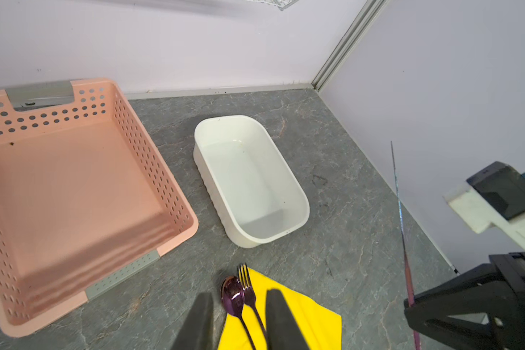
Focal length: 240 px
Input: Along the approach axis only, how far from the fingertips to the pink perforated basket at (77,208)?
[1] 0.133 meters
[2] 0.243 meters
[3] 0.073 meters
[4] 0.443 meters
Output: 2
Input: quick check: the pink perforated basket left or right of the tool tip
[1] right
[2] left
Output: 2
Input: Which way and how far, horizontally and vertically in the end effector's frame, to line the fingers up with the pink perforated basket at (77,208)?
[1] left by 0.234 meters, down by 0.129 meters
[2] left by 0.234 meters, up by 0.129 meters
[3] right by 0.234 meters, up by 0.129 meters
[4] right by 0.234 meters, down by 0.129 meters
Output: 1
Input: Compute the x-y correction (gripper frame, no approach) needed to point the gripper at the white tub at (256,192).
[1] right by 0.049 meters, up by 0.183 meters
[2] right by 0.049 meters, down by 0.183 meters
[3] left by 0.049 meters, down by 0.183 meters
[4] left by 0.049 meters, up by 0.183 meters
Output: 2
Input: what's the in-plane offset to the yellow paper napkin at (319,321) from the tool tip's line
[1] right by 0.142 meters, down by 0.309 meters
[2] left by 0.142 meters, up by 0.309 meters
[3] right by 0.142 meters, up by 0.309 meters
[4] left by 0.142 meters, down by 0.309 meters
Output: 1
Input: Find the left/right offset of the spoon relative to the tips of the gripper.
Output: left by 0.002 meters
